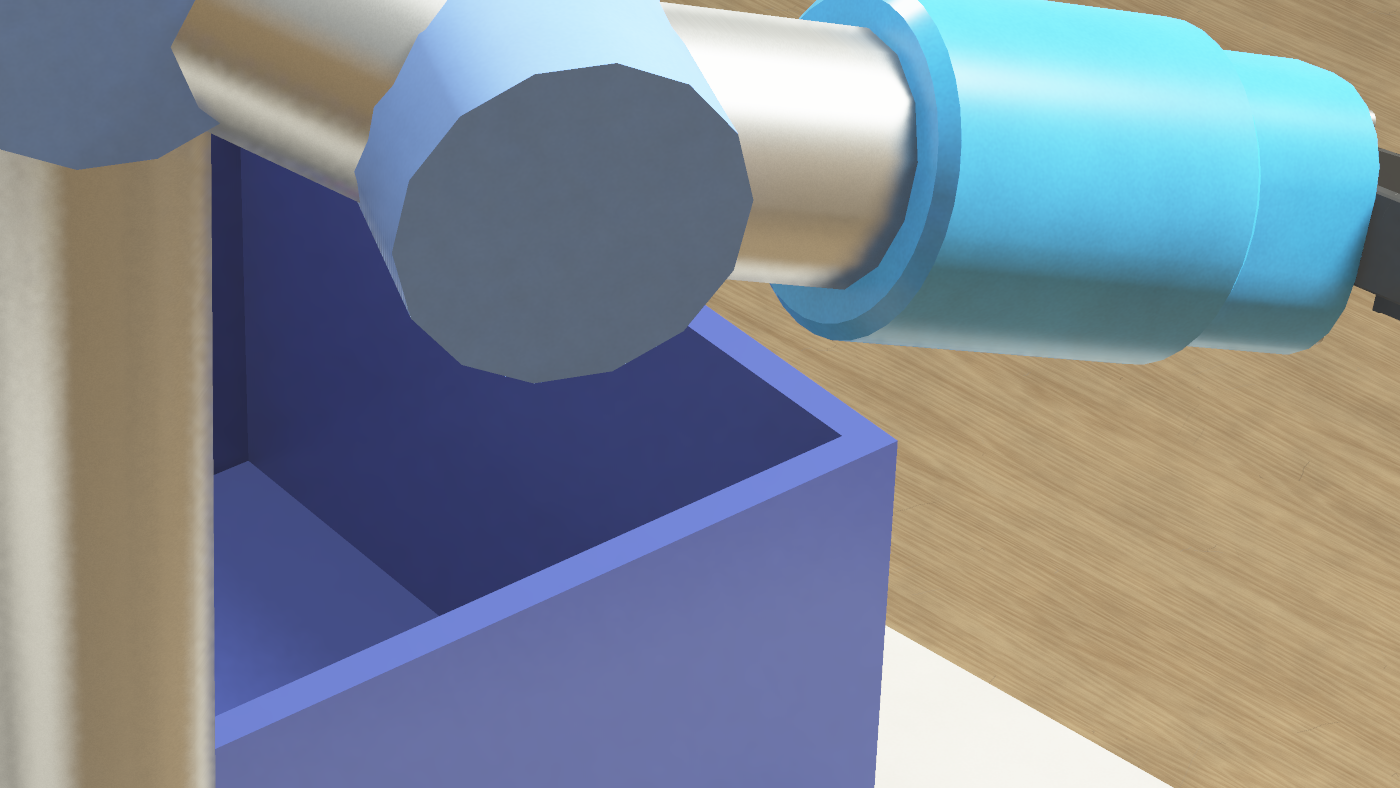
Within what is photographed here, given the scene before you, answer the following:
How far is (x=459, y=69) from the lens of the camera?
2.733 feet

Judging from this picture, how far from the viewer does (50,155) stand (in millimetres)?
853

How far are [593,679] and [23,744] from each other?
31.2 centimetres

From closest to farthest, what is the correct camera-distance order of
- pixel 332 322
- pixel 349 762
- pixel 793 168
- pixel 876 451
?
pixel 793 168, pixel 349 762, pixel 876 451, pixel 332 322

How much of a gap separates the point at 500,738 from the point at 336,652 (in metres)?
0.246

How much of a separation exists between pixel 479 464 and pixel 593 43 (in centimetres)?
60.6

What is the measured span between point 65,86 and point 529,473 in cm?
57.1

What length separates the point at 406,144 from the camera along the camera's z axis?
83.3cm

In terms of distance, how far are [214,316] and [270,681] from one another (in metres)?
0.124

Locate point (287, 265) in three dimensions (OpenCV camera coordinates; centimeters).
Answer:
(-12.6, -3.9, 148.1)

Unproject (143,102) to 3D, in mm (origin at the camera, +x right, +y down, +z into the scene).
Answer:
(-98, -51, 853)

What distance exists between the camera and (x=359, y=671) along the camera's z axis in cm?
118.6

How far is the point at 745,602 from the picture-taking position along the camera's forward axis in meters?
1.265

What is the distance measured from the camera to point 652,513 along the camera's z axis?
4.472ft

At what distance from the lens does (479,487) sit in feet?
4.708

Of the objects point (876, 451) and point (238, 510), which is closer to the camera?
point (876, 451)

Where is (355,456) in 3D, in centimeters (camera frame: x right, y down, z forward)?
(-10.6, 1.9, 148.9)

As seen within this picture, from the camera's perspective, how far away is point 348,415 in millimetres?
1483

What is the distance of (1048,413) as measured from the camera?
316.0 cm

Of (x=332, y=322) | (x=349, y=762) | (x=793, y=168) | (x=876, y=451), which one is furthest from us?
(x=332, y=322)

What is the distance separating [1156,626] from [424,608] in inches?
60.47

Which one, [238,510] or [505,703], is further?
[238,510]
